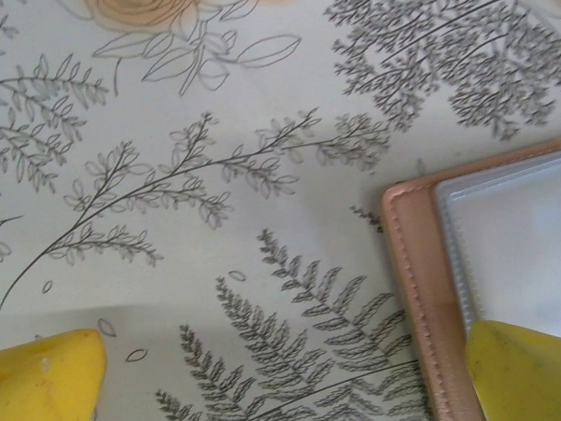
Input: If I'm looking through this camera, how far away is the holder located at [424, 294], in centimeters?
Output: 10.8 cm
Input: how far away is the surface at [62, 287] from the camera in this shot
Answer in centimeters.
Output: 11.0 cm
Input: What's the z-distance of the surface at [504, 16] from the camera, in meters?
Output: 0.115 m
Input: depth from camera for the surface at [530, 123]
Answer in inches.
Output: 4.5 in
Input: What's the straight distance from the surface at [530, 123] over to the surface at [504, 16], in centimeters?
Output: 3.5 cm
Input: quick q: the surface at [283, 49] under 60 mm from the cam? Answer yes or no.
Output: no
